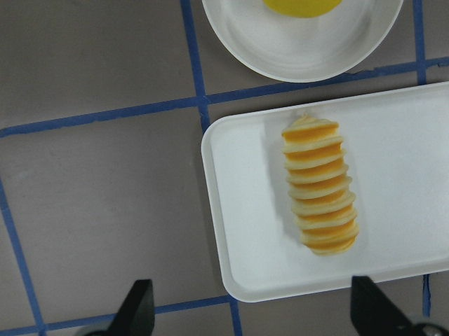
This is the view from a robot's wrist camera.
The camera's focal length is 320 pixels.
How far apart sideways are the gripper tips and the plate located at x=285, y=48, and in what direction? Right: 4.9 centimetres
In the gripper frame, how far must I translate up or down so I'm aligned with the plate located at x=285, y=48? Up: 16.5 centimetres
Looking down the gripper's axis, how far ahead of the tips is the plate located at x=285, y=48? 18.8 centimetres
